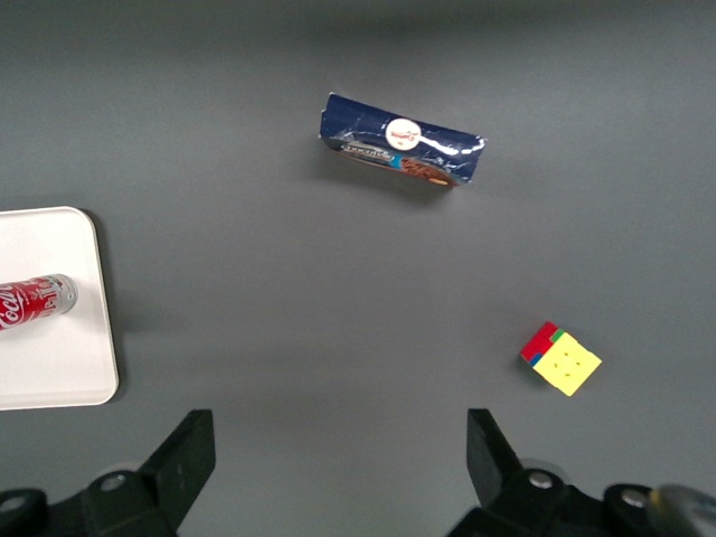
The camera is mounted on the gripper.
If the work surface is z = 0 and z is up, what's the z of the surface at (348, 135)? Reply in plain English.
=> Its height is 5 inches.
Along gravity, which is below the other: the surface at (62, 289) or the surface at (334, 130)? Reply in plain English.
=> The surface at (62, 289) is lower.
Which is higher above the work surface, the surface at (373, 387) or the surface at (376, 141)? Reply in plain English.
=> The surface at (376, 141) is higher.
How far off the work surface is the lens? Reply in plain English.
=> The camera is at 21 inches.
